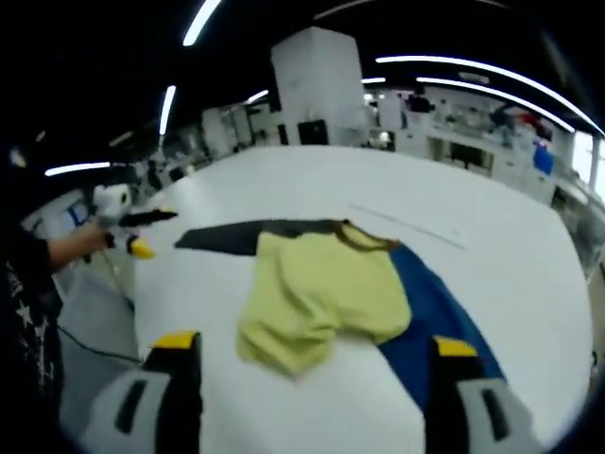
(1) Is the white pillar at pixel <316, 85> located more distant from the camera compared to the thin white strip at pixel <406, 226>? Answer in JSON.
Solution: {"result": true}
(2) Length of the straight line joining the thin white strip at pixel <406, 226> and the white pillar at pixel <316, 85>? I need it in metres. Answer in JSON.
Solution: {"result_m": 2.721}
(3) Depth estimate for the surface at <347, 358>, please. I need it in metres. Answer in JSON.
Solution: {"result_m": 0.201}
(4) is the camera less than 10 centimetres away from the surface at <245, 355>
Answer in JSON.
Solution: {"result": false}
